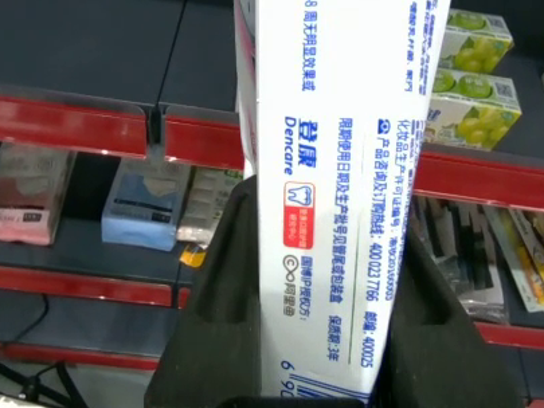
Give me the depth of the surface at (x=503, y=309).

The surface at (x=503, y=309) sits about 74.0 cm away.

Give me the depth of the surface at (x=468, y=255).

The surface at (x=468, y=255) sits about 74.7 cm away.

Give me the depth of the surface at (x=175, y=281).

The surface at (x=175, y=281) sits about 71.4 cm away.

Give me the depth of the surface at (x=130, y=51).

The surface at (x=130, y=51) sits about 38.3 cm away.

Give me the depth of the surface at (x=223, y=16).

The surface at (x=223, y=16) sits about 42.4 cm away.

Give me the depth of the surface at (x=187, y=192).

The surface at (x=187, y=192) sits about 75.5 cm away.

